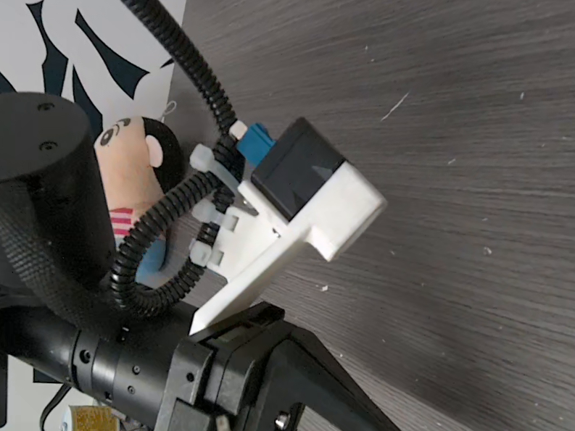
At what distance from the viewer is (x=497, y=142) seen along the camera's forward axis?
255mm

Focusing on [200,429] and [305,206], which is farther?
[305,206]

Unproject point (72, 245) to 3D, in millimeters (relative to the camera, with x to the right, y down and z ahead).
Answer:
(-83, 12, 183)

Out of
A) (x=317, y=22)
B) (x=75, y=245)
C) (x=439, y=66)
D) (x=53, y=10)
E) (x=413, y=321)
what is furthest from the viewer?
(x=53, y=10)

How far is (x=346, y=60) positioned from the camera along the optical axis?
372 mm

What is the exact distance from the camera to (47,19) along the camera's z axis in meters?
0.655

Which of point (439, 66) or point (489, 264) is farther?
point (439, 66)

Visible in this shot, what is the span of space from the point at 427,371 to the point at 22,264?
19.9cm

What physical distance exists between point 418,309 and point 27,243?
0.643 feet

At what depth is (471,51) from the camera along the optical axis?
0.282 meters

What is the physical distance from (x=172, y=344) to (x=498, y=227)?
0.163 metres

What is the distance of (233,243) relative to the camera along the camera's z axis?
0.202 m

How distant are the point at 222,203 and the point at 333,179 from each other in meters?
0.047

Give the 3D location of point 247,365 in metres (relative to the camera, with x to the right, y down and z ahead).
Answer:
(-0.015, 0.050, 0.166)

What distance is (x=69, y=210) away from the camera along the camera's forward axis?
0.178 meters

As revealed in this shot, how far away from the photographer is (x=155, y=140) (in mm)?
527

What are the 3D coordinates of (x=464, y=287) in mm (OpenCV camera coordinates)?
(89, 36, 249)

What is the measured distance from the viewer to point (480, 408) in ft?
0.738

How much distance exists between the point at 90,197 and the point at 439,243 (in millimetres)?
178

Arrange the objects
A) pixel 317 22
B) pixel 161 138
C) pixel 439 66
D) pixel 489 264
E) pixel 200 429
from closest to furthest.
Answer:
1. pixel 200 429
2. pixel 489 264
3. pixel 439 66
4. pixel 317 22
5. pixel 161 138

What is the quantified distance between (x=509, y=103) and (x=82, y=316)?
22.0 cm

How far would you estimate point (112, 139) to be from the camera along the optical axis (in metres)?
0.543
